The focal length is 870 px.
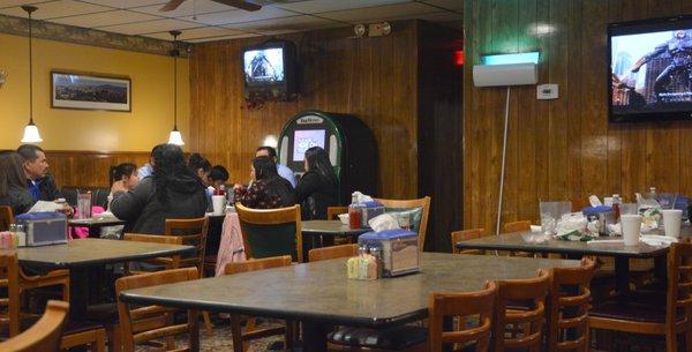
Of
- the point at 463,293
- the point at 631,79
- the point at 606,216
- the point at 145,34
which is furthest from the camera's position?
the point at 145,34

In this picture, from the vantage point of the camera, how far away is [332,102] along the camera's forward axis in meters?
10.4

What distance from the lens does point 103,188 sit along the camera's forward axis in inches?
389

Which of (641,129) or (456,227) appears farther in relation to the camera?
(456,227)

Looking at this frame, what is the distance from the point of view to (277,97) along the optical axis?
10586mm

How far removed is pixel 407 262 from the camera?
334cm

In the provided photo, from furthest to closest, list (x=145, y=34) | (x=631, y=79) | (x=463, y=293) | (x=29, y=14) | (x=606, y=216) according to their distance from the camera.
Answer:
(x=145, y=34), (x=29, y=14), (x=631, y=79), (x=606, y=216), (x=463, y=293)

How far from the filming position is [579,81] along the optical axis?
24.7 feet

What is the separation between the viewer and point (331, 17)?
962 centimetres

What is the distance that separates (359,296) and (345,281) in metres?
0.38

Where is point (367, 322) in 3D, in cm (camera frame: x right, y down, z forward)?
(6, 41, 241)

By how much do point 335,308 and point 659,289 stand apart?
10.7 ft

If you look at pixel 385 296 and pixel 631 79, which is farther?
pixel 631 79

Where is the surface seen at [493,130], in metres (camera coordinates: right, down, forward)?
(1.35, -0.41, 7.99)

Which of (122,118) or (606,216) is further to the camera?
(122,118)

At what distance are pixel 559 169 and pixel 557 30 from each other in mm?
1213

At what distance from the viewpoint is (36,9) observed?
8.99 m

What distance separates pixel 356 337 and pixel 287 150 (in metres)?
6.90

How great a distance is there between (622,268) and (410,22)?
5.42 metres

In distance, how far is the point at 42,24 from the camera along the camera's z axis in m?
9.83

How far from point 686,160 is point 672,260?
3262mm

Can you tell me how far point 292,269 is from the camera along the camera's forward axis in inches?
140

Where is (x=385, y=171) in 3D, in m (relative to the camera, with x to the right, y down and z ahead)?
(0.46, -0.05, 10.02)
